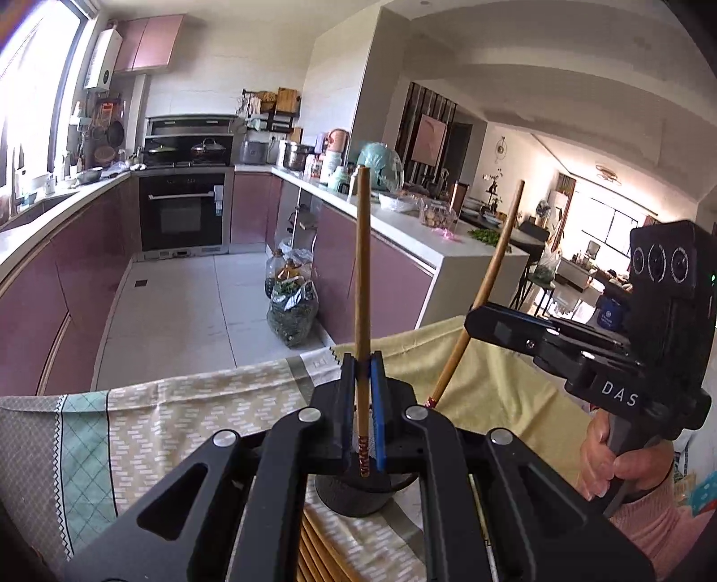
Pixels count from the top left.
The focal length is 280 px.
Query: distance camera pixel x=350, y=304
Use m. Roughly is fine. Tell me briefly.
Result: Pixel x=350, y=304 sits 1.20 m from the camera.
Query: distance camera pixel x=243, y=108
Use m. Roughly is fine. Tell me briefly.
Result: Pixel x=243, y=108 sits 2.06 m from the camera.
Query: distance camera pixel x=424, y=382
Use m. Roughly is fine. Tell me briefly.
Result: Pixel x=424, y=382 sits 0.43 m from the camera.
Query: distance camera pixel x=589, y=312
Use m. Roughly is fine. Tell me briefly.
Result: Pixel x=589, y=312 sits 3.44 m from the camera.
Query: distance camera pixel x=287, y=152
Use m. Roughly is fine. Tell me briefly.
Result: Pixel x=287, y=152 sits 1.92 m from the camera.
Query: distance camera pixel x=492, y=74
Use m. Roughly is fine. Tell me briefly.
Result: Pixel x=492, y=74 sits 1.84 m from the camera.
